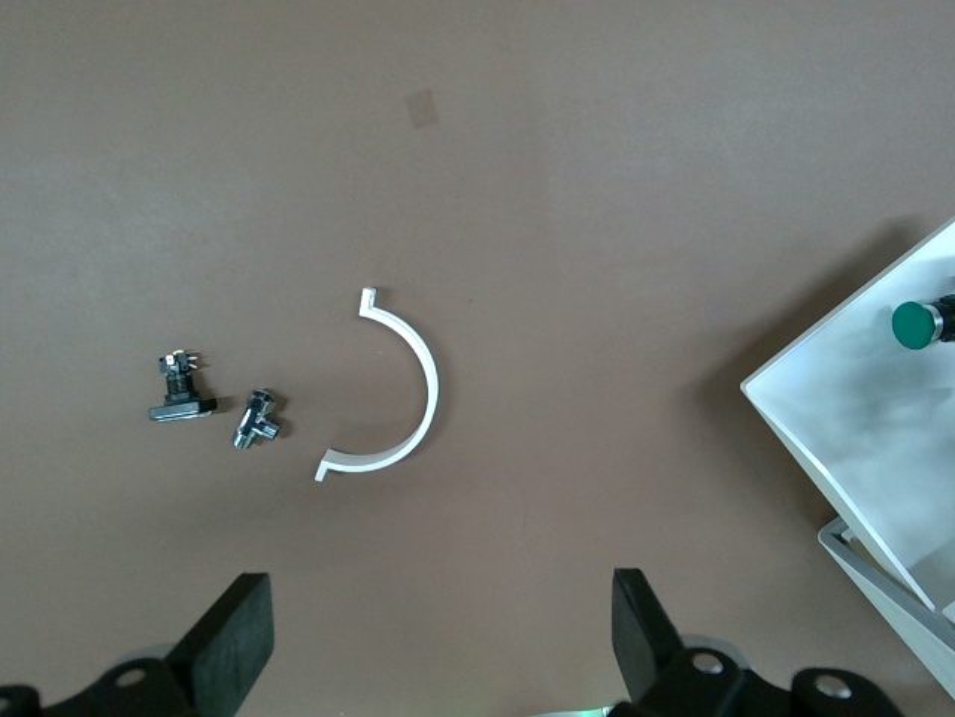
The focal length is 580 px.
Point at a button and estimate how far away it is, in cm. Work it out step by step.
Position in the image: (913, 324)
Endpoints: (921, 302), (928, 344)
Size in the image = √((928 − 921)² + (344 − 302)²) = 43 px
Actual size ≈ 3.4 cm
Distance from the camera = focal length × actual size / size in the image = 580 × 3.4 / 43 = 45.9 cm
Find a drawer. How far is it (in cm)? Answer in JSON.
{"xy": [851, 396], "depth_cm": 51.6}
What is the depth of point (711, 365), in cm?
55.6
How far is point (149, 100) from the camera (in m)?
0.52
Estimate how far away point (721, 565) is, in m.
0.60
